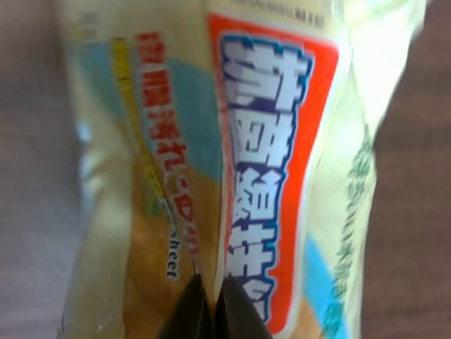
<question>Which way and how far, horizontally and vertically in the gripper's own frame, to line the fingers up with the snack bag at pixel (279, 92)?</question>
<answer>Right: 1.8cm, up: 4.2cm</answer>
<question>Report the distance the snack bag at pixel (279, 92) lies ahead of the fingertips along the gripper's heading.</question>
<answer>3.4cm</answer>
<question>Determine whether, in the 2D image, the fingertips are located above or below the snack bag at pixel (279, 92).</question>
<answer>Below</answer>
